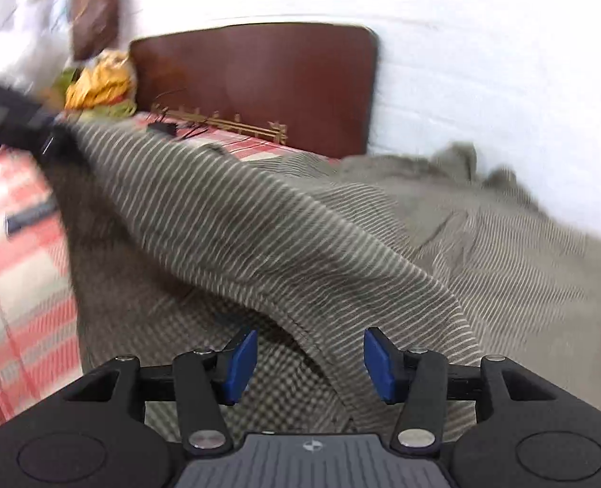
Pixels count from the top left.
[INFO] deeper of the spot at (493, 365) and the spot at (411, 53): spot at (411, 53)
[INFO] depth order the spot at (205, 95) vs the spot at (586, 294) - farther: spot at (205, 95)
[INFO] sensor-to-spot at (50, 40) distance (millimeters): 954
